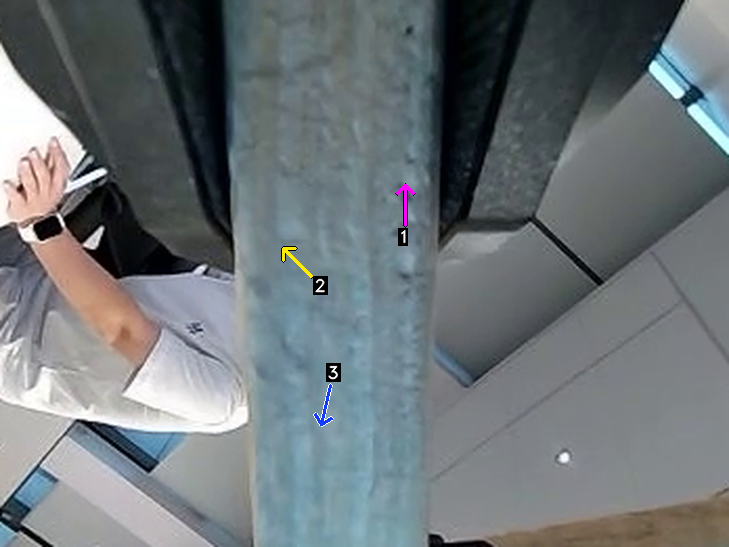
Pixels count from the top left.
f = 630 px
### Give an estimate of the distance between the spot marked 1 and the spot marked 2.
0.015 m

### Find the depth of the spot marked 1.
0.070 m

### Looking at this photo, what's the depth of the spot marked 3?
0.079 m

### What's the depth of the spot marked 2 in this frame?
0.072 m

